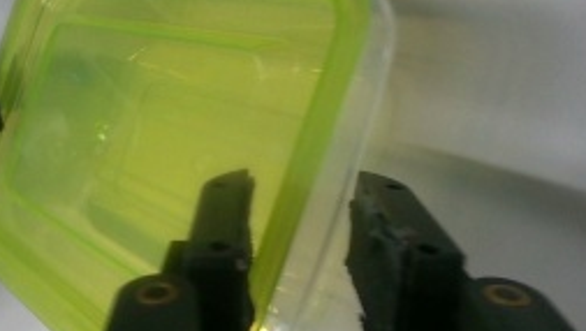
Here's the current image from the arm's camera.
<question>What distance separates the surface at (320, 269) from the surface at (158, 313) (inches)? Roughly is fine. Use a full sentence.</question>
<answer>The vector from the surface at (320, 269) to the surface at (158, 313) has a length of 3 inches.</answer>
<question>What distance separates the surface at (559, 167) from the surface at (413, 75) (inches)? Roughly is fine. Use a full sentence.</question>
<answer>The vector from the surface at (559, 167) to the surface at (413, 75) has a length of 2 inches.</answer>
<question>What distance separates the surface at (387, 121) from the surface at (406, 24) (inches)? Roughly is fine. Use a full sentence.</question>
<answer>The vector from the surface at (387, 121) to the surface at (406, 24) has a length of 1 inch.</answer>
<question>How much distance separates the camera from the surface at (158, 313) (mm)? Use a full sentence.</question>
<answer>Along the camera's viewing axis, the surface at (158, 313) is 62 millimetres out.</answer>
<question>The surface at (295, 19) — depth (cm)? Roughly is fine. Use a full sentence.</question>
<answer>Along the camera's viewing axis, the surface at (295, 19) is 14 centimetres out.</answer>
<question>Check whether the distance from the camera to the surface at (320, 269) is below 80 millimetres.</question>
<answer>No</answer>
